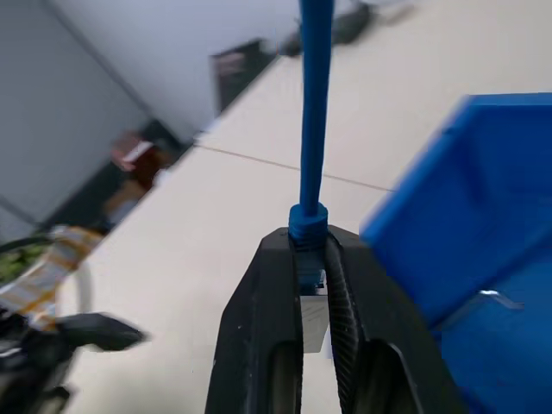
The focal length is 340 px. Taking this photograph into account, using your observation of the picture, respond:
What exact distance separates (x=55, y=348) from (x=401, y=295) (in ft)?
0.727

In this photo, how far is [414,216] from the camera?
7.42 inches

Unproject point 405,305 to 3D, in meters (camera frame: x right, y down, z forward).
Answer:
(0.025, 0.018, 0.063)

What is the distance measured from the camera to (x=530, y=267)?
19.8 cm

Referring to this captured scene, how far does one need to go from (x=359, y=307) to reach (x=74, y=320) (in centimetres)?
21.3

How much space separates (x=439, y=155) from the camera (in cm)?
19.1

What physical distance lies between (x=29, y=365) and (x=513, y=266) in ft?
0.965

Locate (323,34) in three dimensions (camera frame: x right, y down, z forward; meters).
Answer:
(0.009, -0.031, 0.060)

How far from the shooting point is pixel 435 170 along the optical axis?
0.627ft

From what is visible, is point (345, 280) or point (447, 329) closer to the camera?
point (345, 280)

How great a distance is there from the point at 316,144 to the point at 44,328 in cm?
22.2

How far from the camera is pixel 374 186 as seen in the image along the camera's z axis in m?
0.320

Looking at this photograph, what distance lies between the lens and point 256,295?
6.7 cm

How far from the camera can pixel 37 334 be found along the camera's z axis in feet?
0.676

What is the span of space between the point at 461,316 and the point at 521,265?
4.7 centimetres

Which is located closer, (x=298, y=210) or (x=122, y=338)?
(x=298, y=210)

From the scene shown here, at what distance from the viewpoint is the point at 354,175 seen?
1.139ft

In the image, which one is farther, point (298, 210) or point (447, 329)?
point (447, 329)

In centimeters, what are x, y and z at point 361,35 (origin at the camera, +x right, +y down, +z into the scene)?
(15.5, -29.9, 58.3)

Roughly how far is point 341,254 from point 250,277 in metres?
0.021

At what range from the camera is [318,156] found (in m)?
0.077
